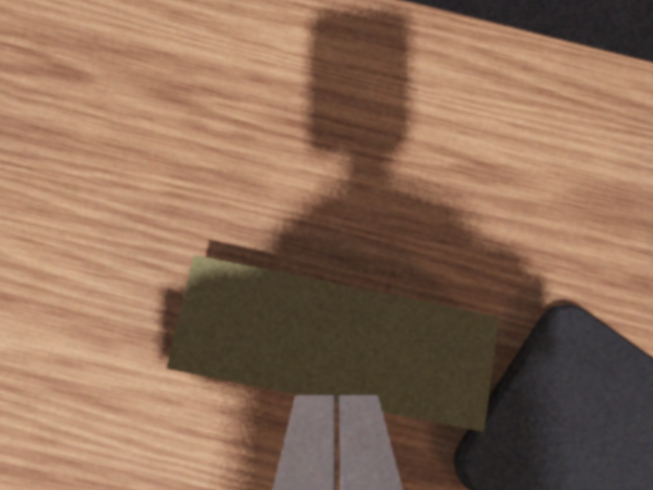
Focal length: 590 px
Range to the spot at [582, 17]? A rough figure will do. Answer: ~74 centimetres
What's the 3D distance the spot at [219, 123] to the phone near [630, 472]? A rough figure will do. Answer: ~19 centimetres
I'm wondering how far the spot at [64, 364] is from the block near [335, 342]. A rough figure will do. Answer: ~10 centimetres
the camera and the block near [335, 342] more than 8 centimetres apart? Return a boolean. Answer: true
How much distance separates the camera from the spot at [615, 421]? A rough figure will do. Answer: ~21 centimetres
